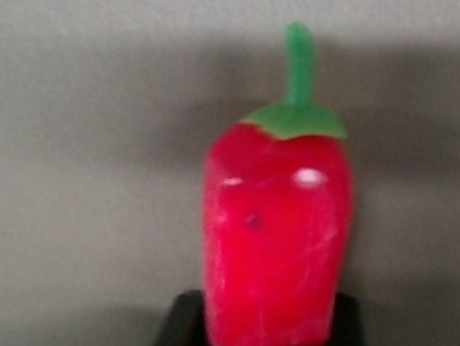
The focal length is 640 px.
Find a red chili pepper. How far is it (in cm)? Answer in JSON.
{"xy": [275, 174], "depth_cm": 11.9}
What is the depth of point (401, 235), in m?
0.15
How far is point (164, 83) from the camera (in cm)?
15.1
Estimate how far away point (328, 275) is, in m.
0.13
